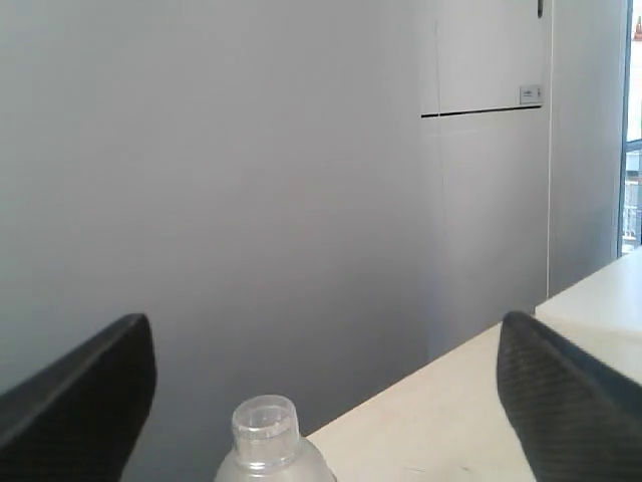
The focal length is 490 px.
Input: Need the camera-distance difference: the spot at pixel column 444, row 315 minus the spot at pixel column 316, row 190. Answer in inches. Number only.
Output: 14.2
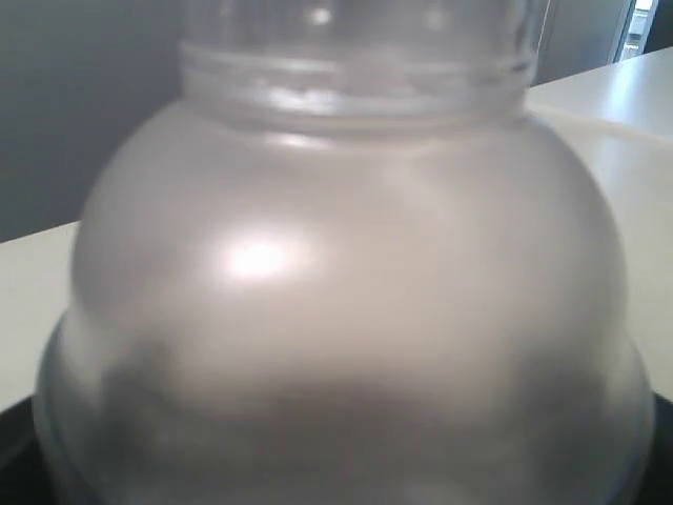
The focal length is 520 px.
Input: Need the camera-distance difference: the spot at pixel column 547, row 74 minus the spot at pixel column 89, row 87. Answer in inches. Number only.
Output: 38.2
